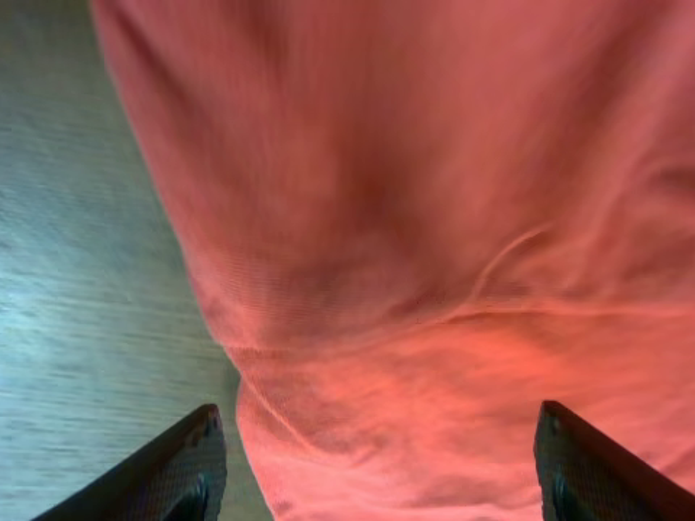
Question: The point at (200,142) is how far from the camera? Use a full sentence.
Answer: The estimated depth of the point at (200,142) from the camera is 10.1 cm.

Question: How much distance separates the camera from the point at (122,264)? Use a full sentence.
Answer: In this image, the depth of the point at (122,264) is roughly 11.4 cm.

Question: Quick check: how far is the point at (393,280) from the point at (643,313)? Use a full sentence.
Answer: The distance separating the point at (393,280) and the point at (643,313) is roughly 7.2 cm.

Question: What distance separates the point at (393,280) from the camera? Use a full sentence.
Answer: The depth at the point at (393,280) is 11.7 cm.

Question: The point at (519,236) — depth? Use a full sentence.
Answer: The camera sees the point at (519,236) at a depth of 11.3 cm.

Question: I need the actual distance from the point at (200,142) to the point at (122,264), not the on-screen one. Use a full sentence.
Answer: The 3D distance between the point at (200,142) and the point at (122,264) comes to 3.6 cm.

